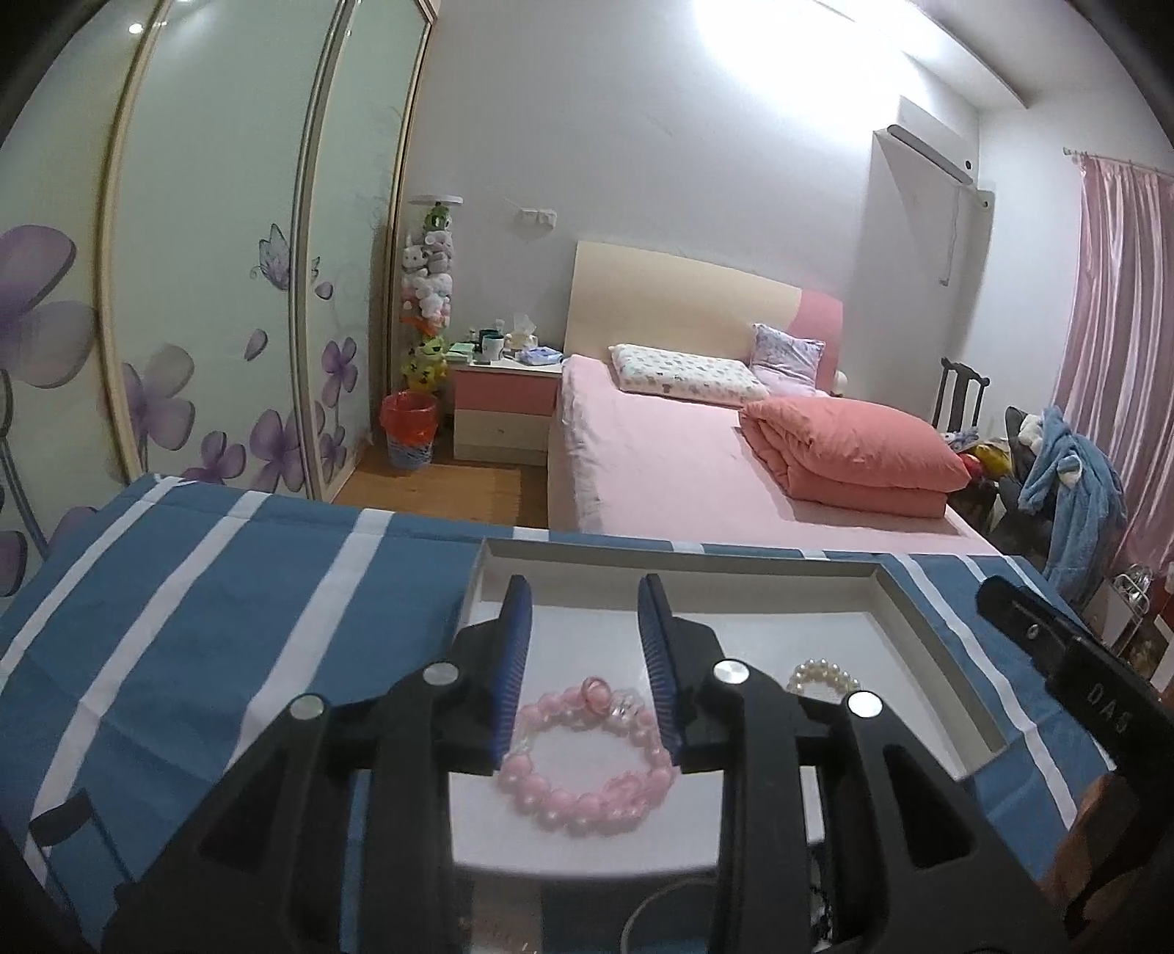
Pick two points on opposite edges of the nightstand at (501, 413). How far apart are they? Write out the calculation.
Physical size ≈ 45.9 cm
Endpoints: (498, 462), (506, 358)
Size in the image = √((506 - 498)² + (462 - 358)²) = 104 px
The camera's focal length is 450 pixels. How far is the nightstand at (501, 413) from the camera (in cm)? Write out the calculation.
Depth = focal length × physical size / size in the image = 450 × 45.9 / 104 = 198.6 cm
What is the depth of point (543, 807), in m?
0.159
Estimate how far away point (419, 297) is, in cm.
175.3
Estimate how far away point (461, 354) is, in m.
1.797
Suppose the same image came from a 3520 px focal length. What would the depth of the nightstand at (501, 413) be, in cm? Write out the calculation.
Depth = focal length × physical size / size in the image = 3520 × 45.9 / 104 = 1553.5 cm
